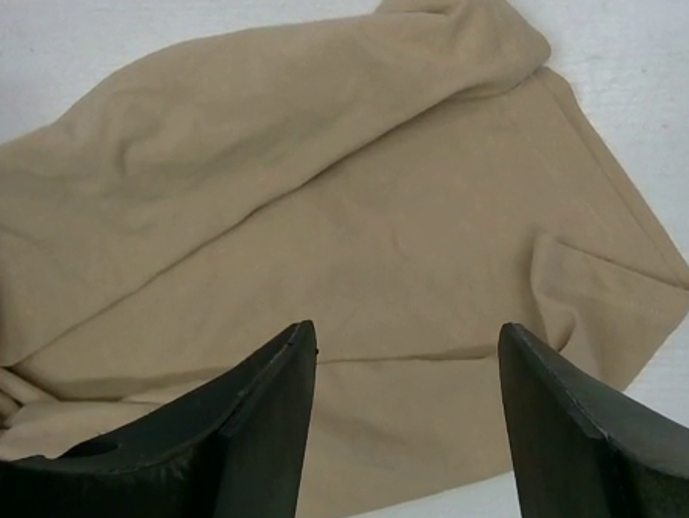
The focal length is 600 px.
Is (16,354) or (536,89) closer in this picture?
(536,89)

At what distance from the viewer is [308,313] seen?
0.995 ft

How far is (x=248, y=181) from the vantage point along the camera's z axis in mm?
298

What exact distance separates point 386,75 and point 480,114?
0.053m

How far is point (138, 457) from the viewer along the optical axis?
72 mm

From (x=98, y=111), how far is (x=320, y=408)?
175 millimetres

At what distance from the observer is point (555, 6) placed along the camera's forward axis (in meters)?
0.269

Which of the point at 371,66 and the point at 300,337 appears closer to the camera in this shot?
the point at 300,337

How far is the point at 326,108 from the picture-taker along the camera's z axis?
263 millimetres

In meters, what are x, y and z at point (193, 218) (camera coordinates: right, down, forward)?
(-0.074, -0.020, 0.307)

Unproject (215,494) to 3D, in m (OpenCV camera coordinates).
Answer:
(-0.016, 0.030, 0.078)

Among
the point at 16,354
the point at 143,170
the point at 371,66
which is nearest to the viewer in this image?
the point at 371,66

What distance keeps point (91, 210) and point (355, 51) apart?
15.6 centimetres

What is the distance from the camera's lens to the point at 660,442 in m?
0.073

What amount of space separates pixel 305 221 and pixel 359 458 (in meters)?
0.123

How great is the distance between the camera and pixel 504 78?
0.254 m

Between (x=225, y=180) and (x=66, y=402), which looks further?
(x=66, y=402)

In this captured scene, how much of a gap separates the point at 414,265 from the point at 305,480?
124 millimetres

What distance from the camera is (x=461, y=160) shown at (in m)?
0.282

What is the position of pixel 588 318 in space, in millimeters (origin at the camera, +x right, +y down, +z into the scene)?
(117, 28, 279)

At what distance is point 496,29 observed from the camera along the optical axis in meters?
0.249

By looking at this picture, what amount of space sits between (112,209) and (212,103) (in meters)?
0.078

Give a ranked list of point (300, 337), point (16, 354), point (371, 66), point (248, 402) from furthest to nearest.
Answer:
1. point (16, 354)
2. point (371, 66)
3. point (300, 337)
4. point (248, 402)
